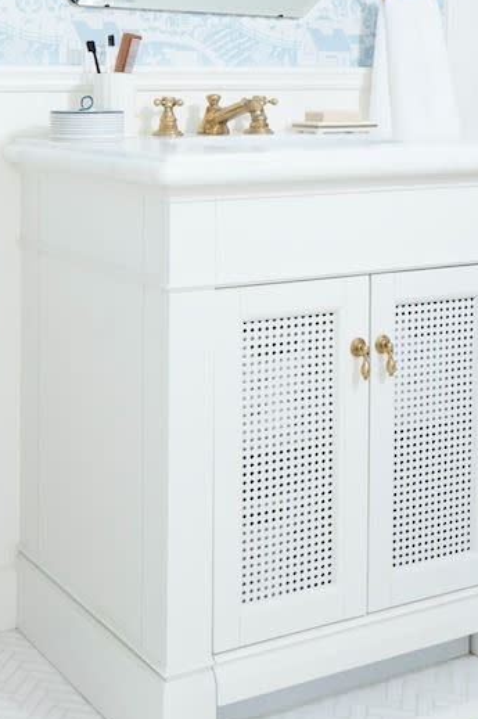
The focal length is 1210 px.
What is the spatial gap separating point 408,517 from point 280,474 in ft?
0.95

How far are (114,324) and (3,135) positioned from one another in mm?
520

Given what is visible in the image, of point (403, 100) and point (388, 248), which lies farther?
point (403, 100)

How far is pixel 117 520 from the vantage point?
1996mm

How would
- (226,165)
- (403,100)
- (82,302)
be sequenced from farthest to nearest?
(403,100) → (82,302) → (226,165)

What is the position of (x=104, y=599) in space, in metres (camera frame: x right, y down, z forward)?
(-0.23, 0.40, 2.05)

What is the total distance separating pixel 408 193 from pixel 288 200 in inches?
9.5

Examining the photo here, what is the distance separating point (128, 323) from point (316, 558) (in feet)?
1.61

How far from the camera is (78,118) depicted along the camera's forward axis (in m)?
2.10

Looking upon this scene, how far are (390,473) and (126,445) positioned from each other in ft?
1.46

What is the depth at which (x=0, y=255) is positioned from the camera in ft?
7.48

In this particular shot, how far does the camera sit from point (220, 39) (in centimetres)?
245

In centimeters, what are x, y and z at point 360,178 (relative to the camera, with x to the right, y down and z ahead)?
(19, -29, 193)

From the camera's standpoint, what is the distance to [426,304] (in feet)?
6.78

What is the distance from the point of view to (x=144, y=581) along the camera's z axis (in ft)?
6.27

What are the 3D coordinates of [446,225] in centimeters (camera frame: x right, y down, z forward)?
(35, -23, 206)

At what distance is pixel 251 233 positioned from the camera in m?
1.83

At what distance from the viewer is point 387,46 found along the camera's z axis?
8.41ft

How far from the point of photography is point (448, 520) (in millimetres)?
2174

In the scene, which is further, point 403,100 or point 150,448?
point 403,100

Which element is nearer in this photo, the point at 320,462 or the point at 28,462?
the point at 320,462

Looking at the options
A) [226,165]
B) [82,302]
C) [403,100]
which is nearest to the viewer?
[226,165]

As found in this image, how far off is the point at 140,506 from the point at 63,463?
0.32 m
